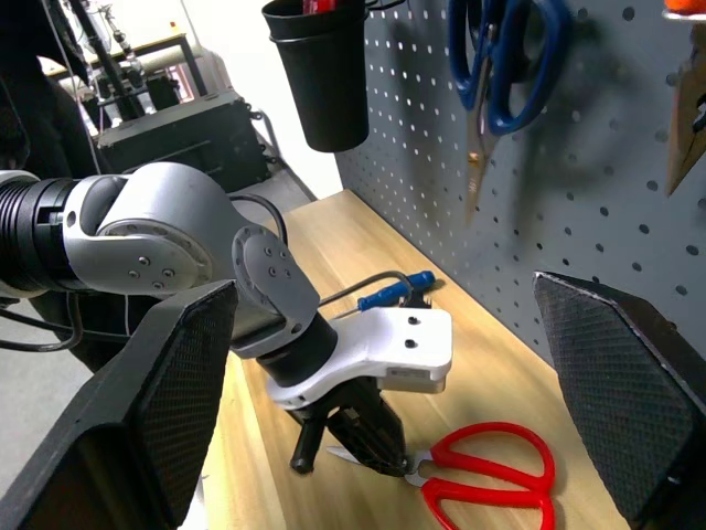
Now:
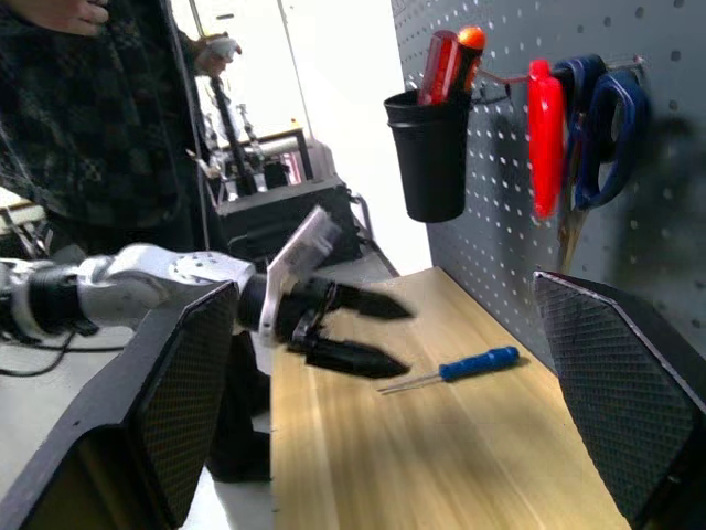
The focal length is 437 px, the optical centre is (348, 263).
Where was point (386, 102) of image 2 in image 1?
[265, 10]
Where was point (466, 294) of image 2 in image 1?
[378, 217]
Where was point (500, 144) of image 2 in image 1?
[400, 56]
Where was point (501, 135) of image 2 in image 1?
[401, 45]
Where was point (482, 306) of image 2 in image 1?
[395, 229]
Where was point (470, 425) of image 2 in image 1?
hidden
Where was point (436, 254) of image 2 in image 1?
[345, 176]
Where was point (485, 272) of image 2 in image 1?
[396, 194]
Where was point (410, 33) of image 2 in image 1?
out of view
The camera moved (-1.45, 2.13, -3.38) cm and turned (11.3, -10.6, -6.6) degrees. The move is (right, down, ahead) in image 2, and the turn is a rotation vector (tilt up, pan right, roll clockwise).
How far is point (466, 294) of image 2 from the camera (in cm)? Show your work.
Same point in image 1: (378, 217)
Lens distortion: small
Corrected for the turn = (378, 217) rotated by (-11.3, 10.6, 6.6) degrees = (462, 312)
Parallax in y = 312 - 294 = 18 px
Pixels from centre = 312 - 263 = 49 px
Depth = (focal length * move down - pixels from centre * move ahead) / parallax = (437 * 2.13 - 49 * (-3.38)) / 18 = (930.81 - (-165.62)) / 18 = 1096.43 / 18 = 60.9 cm
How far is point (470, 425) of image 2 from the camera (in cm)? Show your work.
Same point in image 1: hidden, so can't triangulate
Depth ~ 39.0 cm
